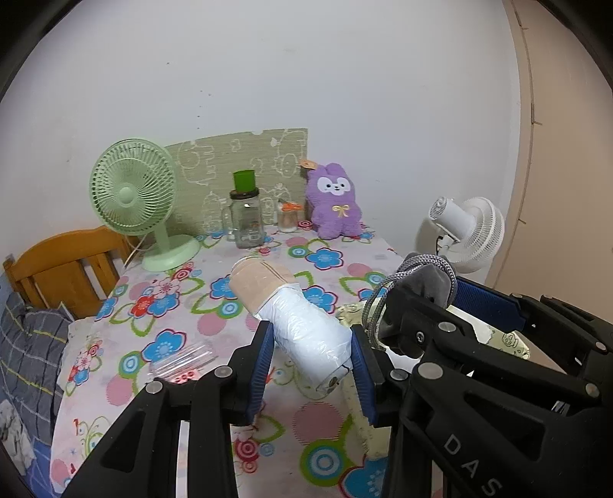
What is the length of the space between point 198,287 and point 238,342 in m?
0.179

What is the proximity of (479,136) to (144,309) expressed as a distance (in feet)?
4.066

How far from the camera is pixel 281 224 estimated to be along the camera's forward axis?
640mm

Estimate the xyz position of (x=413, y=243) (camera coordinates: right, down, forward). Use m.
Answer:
(0.420, -0.097, 0.879)

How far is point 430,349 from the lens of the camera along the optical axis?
6.9 centimetres

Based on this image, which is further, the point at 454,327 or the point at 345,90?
the point at 345,90

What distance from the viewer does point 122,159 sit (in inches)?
12.21

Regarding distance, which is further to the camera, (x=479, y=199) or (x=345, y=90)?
(x=479, y=199)

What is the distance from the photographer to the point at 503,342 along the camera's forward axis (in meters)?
0.200

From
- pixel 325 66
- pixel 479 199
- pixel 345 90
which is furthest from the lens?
pixel 479 199

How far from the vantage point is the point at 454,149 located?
2.268 feet

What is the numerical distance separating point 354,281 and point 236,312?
0.226m

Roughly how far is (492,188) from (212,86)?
46.89 inches

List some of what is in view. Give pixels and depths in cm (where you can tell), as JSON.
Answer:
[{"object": "green fan", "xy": [134, 199], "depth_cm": 35.6}, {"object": "clear packet", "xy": [184, 364]}, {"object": "pouch", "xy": [425, 280], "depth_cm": 11.6}, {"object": "purple plush bunny", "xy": [337, 203], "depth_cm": 58.3}, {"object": "small jar", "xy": [287, 218], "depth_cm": 62.1}, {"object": "flowered tablecloth", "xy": [161, 307], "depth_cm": 38.7}]

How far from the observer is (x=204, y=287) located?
44.0 cm

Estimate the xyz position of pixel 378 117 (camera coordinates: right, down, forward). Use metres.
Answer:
(0.211, -0.459, 0.592)

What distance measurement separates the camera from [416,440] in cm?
4.3

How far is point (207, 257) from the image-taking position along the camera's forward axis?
21.40 inches
